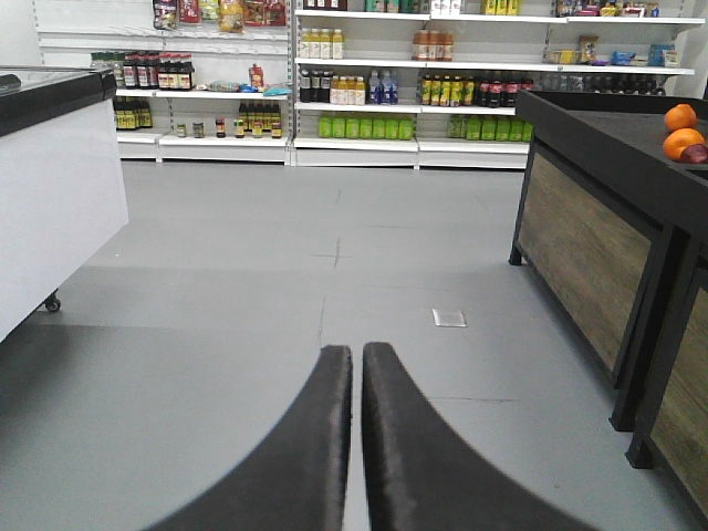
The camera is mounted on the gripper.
Q: Estimate how far from the lens the shelf bottles located at x=354, y=90 is. Give it in m.
A: 3.87 m
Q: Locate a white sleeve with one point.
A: not found
